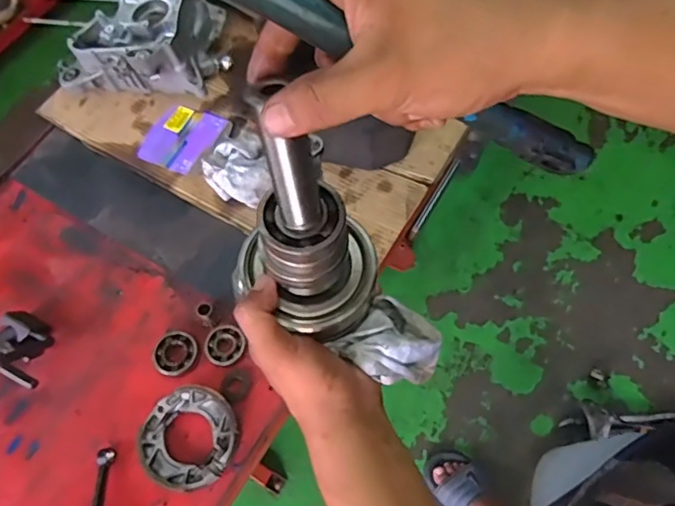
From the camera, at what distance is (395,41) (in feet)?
0.774

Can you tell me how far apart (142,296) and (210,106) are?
335mm

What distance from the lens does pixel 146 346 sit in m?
0.765

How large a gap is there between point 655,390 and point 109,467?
4.046 ft

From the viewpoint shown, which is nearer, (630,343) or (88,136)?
(88,136)

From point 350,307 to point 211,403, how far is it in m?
0.376

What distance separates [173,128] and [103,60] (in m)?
0.141

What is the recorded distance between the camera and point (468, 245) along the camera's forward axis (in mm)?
1530

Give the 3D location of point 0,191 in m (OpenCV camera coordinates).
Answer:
(-0.533, -0.097, 0.881)

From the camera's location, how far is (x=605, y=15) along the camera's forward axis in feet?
0.781

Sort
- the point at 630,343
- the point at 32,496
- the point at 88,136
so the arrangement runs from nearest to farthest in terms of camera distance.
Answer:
the point at 32,496 < the point at 88,136 < the point at 630,343

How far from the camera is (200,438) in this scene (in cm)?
69.5

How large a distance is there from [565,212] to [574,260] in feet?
0.459

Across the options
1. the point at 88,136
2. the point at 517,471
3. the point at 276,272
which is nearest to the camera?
the point at 276,272

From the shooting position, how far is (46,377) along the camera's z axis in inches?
29.63

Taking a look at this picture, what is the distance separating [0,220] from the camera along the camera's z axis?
0.854 meters

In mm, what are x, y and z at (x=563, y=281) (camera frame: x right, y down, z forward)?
(605, 75, 1489)

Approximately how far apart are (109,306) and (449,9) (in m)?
0.692

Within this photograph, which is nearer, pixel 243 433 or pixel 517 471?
pixel 243 433

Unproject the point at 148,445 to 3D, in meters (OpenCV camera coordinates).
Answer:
(-0.232, 0.237, 0.686)

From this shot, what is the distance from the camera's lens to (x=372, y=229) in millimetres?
806

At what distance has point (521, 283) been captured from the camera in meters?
1.485

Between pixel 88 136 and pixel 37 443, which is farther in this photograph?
pixel 88 136
